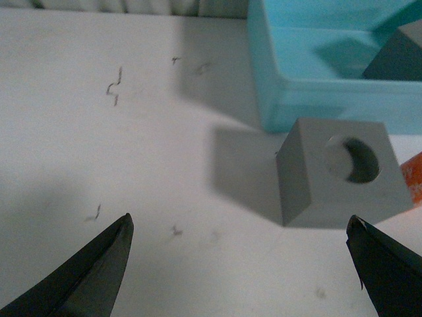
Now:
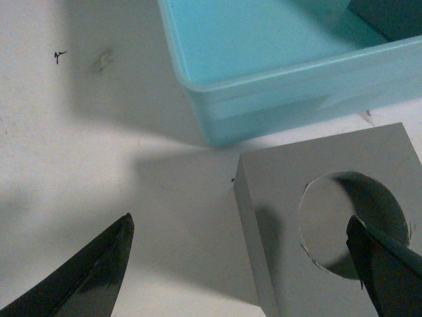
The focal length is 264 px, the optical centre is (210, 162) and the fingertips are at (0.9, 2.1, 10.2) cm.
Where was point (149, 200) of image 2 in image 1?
[222, 152]
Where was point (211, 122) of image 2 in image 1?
[279, 104]
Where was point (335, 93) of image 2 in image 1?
[349, 108]
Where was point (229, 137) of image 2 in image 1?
[282, 122]
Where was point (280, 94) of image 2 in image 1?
[322, 97]
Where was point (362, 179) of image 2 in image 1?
[358, 144]
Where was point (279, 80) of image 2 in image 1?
[326, 85]
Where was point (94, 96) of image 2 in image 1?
[194, 87]
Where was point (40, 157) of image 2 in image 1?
[157, 113]
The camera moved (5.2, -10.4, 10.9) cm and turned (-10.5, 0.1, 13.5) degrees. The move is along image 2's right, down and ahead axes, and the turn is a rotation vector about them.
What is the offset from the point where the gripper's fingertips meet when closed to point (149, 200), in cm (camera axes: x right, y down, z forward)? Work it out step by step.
Match in image 1: (222, 152)
Lens distortion: small
Corrected for the turn = (222, 152) rotated by (10.5, -0.1, -13.5) degrees = (213, 101)
Shift in y = 101 - 200 = -99 px
Pixels from centre = 101 - 162 = -61 px
Depth = (focal length * move down - pixels from centre * move ahead) / shift = (264 * (-10.4) - (-61) * 10.9) / (-99) = (-2745.6 - (-664.9)) / (-99) = -2080.7 / (-99) = 21.0 cm
Right of the camera = (x - centre x) * depth / focal length = (149 - 210) * 21.0 / 264 = -4.9 cm
Down from the camera = (y - centre y) * depth / focal length = (200 - 162) * 21.0 / 264 = 3.0 cm
From the fingertips = (right, down, depth) - fingertips = (-4.9, 3.0, 21.0) - (0.9, 2.1, 10.2) = (-5.8, 0.9, 10.8) cm
Would the fingertips close on that exact spot? no
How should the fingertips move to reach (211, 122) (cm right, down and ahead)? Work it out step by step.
Match in image 1: (279, 104)
Lens distortion: small
Corrected for the turn = (279, 104) rotated by (10.5, -0.1, -13.5) degrees = (261, 35)
Shift in y = 35 - 122 = -87 px
Pixels from centre = 35 - 162 = -127 px
Depth = (focal length * move down - pixels from centre * move ahead) / shift = (264 * (-10.4) - (-127) * 10.9) / (-87) = (-2745.6 - (-1384.3)) / (-87) = -1361.3 / (-87) = 15.6 cm
Right of the camera = (x - centre x) * depth / focal length = (211 - 210) * 15.6 / 264 = 0.1 cm
Down from the camera = (y - centre y) * depth / focal length = (122 - 162) * 15.6 / 264 = -2.4 cm
From the fingertips = (right, down, depth) - fingertips = (0.1, -2.4, 15.6) - (0.9, 2.1, 10.2) = (-0.8, -4.5, 5.4) cm
Would the fingertips close on that exact spot? no
